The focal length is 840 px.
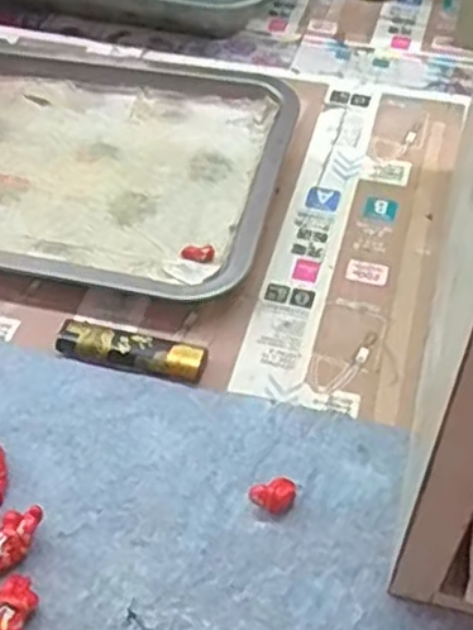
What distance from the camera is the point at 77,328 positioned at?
0.449m

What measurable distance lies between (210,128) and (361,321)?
7.37 inches

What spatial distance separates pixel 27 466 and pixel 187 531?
8.7cm

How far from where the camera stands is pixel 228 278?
0.464 meters

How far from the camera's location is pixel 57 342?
0.448 metres

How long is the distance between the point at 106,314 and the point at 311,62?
0.895 ft

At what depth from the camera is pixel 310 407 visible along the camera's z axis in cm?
43.0

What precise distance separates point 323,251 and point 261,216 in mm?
44

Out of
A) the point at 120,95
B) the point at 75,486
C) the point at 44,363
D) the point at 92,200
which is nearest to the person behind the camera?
the point at 75,486

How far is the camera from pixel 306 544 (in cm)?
38.1

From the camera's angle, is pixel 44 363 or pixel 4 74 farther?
pixel 4 74

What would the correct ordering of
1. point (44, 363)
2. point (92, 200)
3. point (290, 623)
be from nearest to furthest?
point (290, 623), point (44, 363), point (92, 200)

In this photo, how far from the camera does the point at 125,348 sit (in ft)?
1.447

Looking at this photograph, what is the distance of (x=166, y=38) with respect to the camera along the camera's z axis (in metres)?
0.639

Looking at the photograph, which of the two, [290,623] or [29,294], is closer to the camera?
[290,623]

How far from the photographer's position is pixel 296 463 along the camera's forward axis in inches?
16.08

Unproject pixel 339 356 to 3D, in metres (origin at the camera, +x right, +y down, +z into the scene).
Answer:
(0.055, 0.022, 0.452)

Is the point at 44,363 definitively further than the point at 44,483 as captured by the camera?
Yes

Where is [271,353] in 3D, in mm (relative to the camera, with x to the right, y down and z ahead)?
(19, 21, 454)

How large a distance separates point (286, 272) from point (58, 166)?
0.569 ft

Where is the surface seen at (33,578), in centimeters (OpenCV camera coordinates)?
(-9.0, 11.7, 36.7)

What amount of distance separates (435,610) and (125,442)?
163mm

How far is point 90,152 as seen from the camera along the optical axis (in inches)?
22.01
